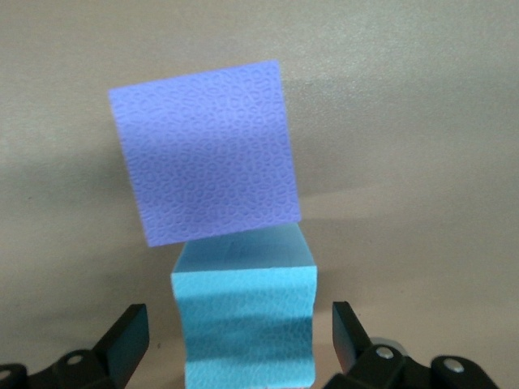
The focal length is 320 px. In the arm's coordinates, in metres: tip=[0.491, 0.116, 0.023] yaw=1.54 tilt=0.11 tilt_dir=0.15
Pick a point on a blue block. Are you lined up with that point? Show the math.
Blue block: at (247, 324)
Where the gripper would land: (240, 309)
Gap right in the picture ≈ 0.005 m
Gap up in the picture ≈ 0.016 m (measured parallel to the ground, though from here the point appears below the landing spot)
Picture right, in the arm's axes = (cos(yaw), sin(yaw)) = (cos(1.54), sin(1.54)) = (0.031, 1.000)
Picture up, in the arm's axes = (-sin(yaw), cos(yaw)) = (-1.000, 0.031)
Move = gap right * picture right + gap up * picture up = 0.005 * (0.031, 1.000) + 0.016 * (-1.000, 0.031) = (-0.016, 0.005) m
Goal = tip + move = (0.491, 0.116) + (-0.016, 0.005) = (0.475, 0.121) m
Length of the move = sqrt((-0.016)^2 + 0.005^2) = 0.017 m
Lined up (within 0.02 m)? 0.017 < 0.02, so yes
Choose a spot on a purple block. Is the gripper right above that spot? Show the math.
Purple block: at (209, 150)
Where the gripper would land: (240, 309)
Gap right in the picture ≈ -0.007 m
Gap up in the picture ≈ 0.086 m
Picture right, in the arm's axes = (cos(yaw), sin(yaw)) = (cos(1.54), sin(1.54)) = (0.031, 1.000)
Picture up, in the arm's axes = (-sin(yaw), cos(yaw)) = (-1.000, 0.031)
Move = gap right * picture right + gap up * picture up = -0.007 * (0.031, 1.000) + 0.086 * (-1.000, 0.031) = (-0.086, -0.004) m
Goal = tip + move = (0.491, 0.116) + (-0.086, -0.004) = (0.405, 0.112) m
Length of the move = sqrt((-0.086)^2 + (-0.004)^2) = 0.086 m
Lined up (within 0.02 m)? 0.086 >= 0.02, so no
